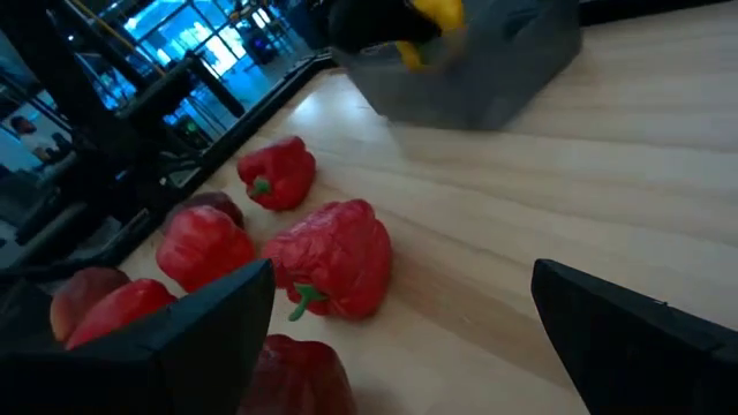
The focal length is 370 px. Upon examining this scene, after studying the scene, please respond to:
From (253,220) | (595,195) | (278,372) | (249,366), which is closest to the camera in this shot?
(249,366)

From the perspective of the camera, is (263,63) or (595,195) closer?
(595,195)

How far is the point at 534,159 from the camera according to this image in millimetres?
242

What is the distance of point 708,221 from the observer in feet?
0.523

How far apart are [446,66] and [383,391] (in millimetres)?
205

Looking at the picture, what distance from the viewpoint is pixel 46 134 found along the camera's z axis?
343.2 cm

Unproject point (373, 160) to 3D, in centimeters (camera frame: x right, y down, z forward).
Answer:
(0.2, -4.8, 35.8)

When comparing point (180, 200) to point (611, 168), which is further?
point (180, 200)

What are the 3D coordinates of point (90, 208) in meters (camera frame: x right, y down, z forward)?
(-0.675, -0.007, 0.892)

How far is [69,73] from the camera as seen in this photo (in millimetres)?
479

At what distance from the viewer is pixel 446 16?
26.6 cm

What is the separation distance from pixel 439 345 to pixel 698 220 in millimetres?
129

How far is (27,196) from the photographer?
3.036 metres

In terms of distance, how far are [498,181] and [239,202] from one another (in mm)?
343

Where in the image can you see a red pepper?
[329, 259]

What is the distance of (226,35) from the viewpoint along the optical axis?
430.5 centimetres

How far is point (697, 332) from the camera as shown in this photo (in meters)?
0.063

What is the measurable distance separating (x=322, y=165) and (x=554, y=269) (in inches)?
13.33
